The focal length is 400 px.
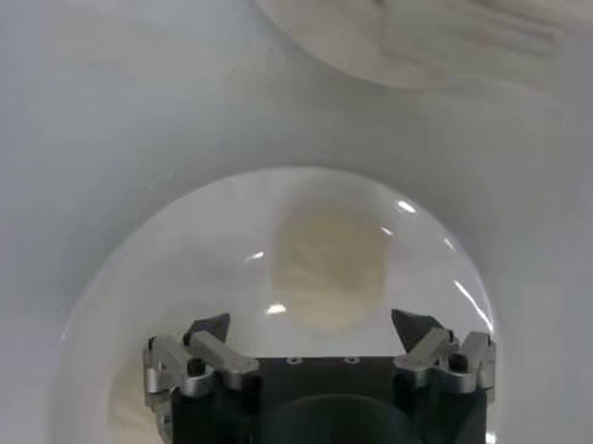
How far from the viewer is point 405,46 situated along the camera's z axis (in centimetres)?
29.9

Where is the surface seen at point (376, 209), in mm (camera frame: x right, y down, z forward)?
(56, -9, 282)

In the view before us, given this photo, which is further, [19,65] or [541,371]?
[541,371]

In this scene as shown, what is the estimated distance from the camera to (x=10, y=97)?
0.246 metres

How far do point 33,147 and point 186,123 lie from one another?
0.095m

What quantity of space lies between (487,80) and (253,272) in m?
0.237

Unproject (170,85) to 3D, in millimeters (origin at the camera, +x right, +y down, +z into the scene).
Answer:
(-83, -91, 266)

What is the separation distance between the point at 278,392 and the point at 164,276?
0.144 m

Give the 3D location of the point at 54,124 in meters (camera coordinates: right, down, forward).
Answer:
(-0.152, -0.061, 0.252)

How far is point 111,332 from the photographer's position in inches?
10.07

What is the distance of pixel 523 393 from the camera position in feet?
1.097

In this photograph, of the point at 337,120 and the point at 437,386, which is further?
the point at 337,120

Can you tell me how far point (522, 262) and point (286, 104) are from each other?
232 millimetres

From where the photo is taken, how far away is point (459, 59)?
1.017 feet

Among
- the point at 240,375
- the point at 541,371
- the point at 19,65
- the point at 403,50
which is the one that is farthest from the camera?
the point at 541,371

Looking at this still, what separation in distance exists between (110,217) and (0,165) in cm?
7.1

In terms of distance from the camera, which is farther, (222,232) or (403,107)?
(403,107)

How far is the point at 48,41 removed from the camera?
0.250 meters

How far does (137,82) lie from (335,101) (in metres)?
0.135

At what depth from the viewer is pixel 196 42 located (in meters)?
0.269

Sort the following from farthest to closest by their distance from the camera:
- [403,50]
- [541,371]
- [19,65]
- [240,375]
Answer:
1. [541,371]
2. [403,50]
3. [19,65]
4. [240,375]

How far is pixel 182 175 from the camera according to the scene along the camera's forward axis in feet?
0.882

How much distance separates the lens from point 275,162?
28.3 cm
